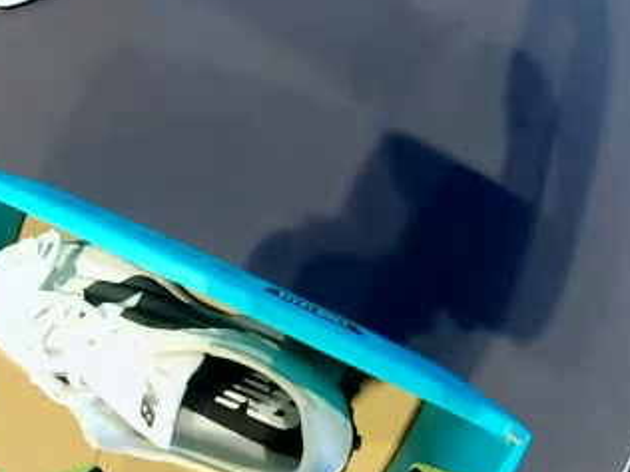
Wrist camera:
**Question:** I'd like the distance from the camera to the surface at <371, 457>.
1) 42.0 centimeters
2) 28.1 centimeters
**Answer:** 2

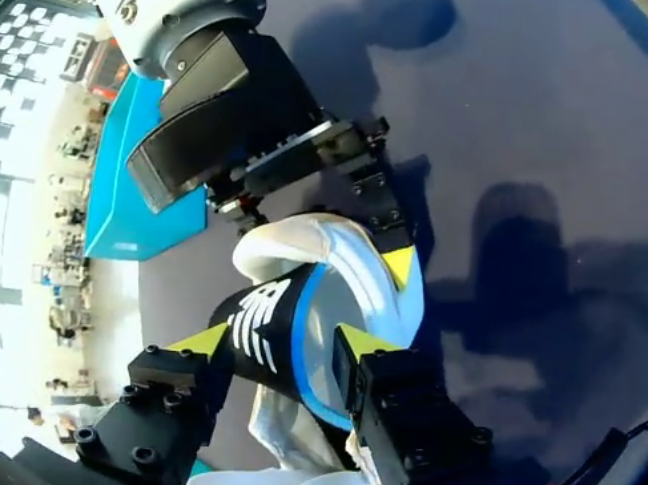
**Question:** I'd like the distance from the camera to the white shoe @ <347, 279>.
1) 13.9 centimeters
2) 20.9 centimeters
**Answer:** 1

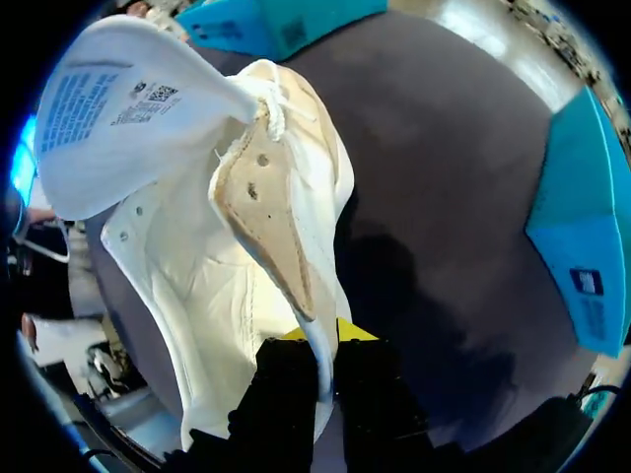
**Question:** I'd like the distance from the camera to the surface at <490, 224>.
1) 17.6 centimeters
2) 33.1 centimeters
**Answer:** 1

